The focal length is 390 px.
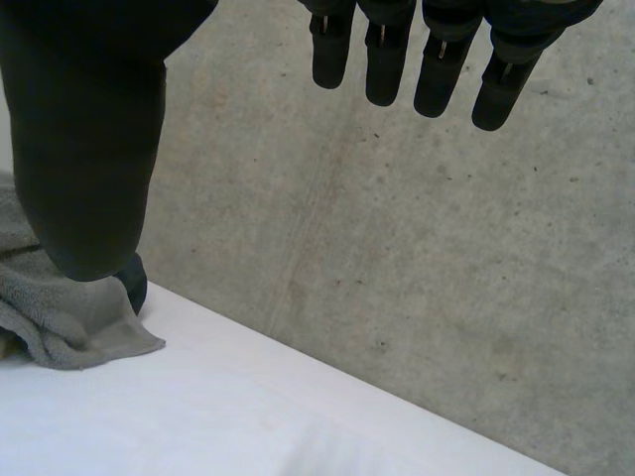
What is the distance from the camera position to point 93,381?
45.0cm

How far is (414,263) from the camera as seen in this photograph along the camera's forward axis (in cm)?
68.2

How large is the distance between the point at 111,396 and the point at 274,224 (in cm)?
40.8

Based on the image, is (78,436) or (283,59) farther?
(283,59)

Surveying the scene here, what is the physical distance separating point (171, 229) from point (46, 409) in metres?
0.479

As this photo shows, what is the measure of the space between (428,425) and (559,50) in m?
0.632

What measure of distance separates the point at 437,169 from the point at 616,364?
0.409 metres

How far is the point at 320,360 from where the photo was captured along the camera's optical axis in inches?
28.94

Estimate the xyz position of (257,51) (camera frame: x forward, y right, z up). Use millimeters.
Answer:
(763, -111, 360)

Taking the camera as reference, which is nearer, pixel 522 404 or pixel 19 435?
pixel 19 435

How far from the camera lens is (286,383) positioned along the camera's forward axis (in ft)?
1.978

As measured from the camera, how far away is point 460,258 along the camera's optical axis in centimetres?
65.9

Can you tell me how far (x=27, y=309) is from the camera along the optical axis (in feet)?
1.426

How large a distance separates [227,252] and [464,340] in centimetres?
47.1

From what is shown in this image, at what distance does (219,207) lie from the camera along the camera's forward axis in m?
0.792

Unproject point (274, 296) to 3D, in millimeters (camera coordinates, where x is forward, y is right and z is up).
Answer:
(761, -77, -119)

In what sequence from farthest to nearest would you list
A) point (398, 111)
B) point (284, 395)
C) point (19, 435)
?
point (398, 111) > point (284, 395) > point (19, 435)

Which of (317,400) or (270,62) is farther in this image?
(270,62)

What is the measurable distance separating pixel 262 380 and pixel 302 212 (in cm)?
30.8

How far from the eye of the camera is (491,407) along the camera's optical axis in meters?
0.648

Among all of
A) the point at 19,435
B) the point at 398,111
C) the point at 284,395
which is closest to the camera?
the point at 19,435

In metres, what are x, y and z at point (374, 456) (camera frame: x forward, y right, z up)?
(0.491, 0.077, -0.281)

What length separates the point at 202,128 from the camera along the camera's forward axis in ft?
2.627
